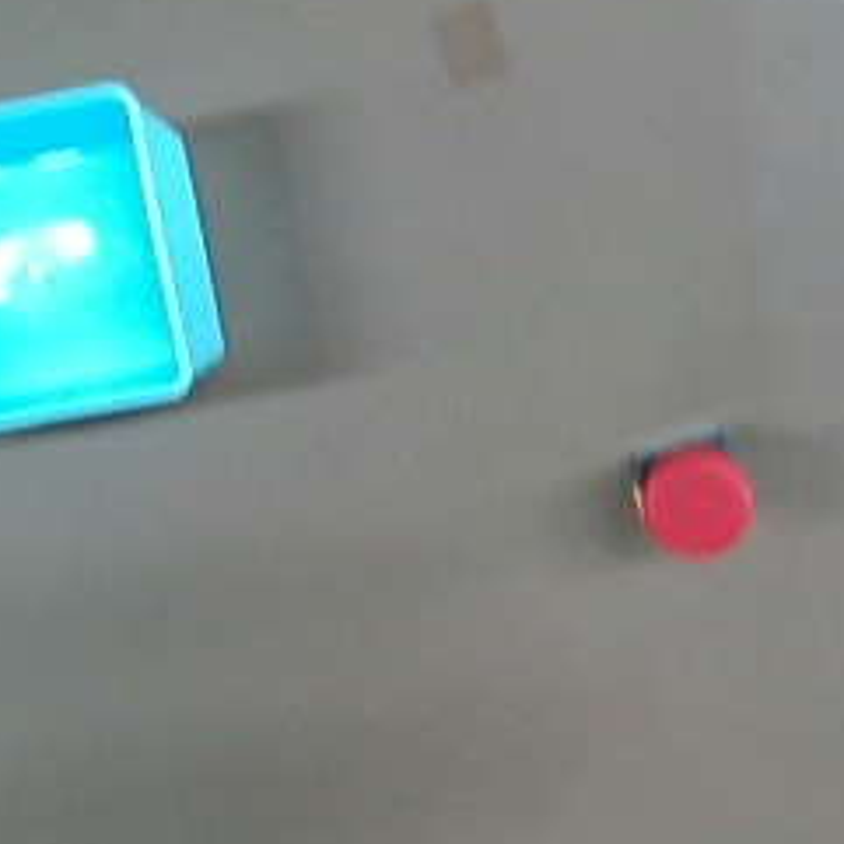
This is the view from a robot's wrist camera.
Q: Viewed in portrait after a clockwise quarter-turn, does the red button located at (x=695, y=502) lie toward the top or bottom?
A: bottom
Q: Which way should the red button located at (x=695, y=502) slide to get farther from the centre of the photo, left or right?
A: right
